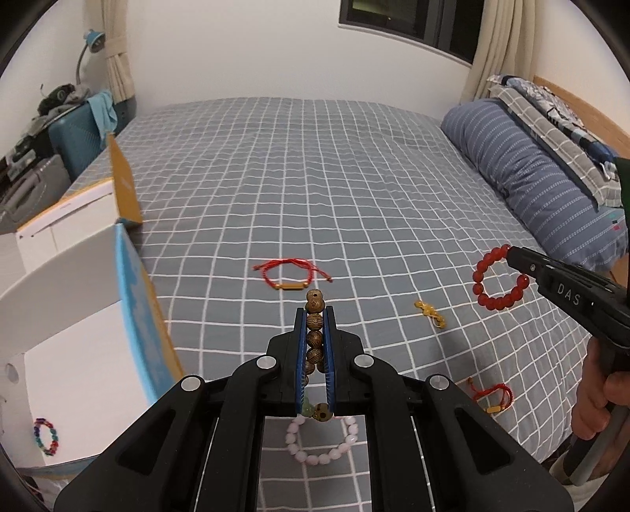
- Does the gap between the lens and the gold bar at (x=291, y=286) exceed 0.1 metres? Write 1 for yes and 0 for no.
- 1
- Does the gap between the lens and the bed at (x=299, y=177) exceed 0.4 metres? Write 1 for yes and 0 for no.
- 1
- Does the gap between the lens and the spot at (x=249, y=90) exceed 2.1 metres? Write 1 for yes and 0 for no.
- 0
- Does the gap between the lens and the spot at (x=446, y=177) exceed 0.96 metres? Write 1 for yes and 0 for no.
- 0
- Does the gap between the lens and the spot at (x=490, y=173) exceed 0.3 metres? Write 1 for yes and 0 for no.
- 1
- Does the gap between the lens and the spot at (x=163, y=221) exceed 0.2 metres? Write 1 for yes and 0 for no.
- 1
